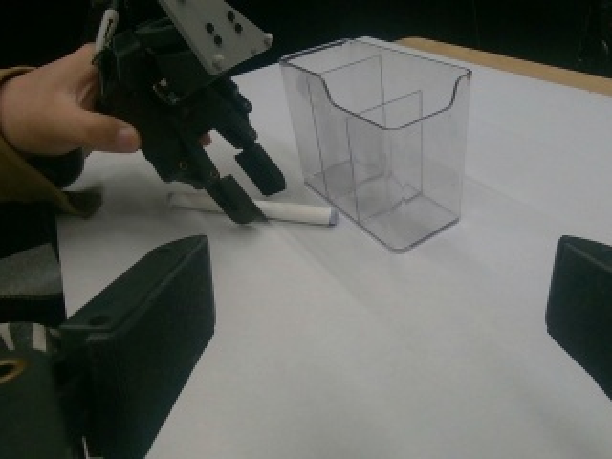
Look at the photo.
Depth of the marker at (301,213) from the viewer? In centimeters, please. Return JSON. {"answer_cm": 30.1}
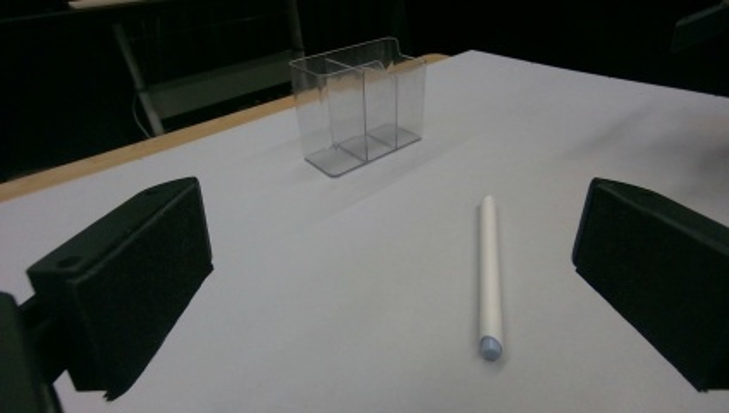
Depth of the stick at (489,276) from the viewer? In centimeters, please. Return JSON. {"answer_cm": 24.4}
